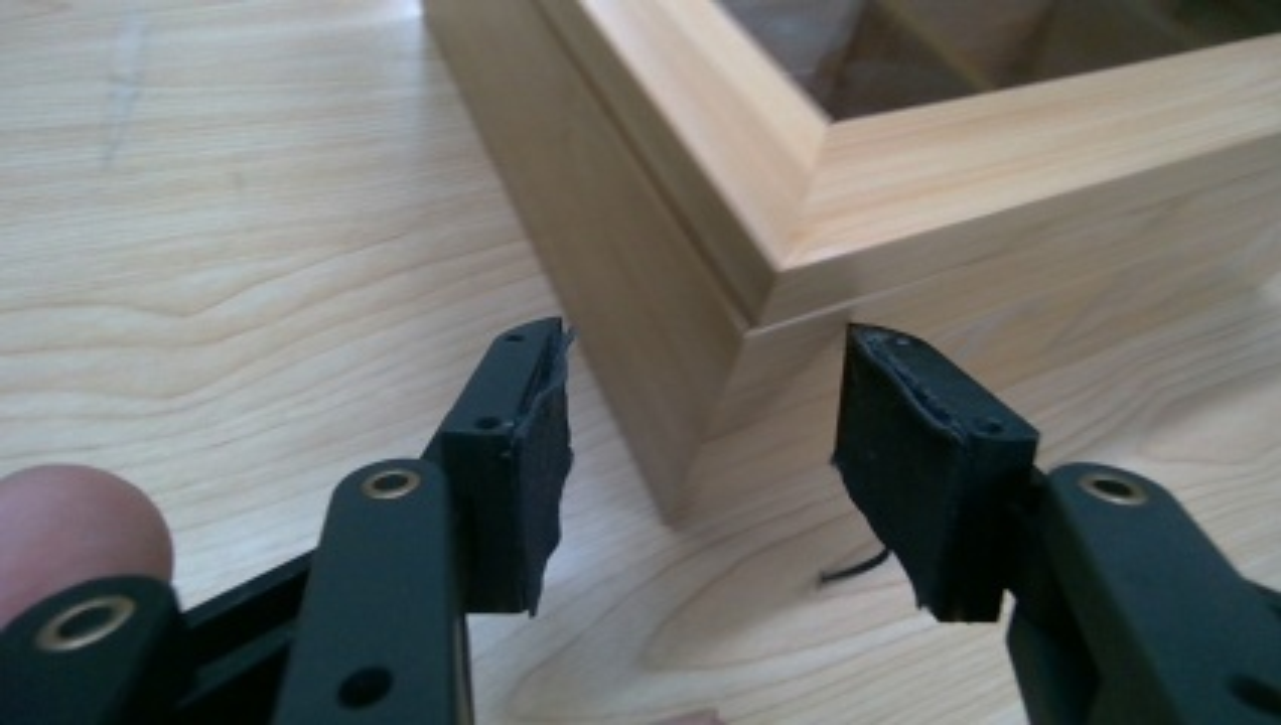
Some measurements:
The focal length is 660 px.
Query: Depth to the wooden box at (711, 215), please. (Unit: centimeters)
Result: approximately 9.9 centimeters
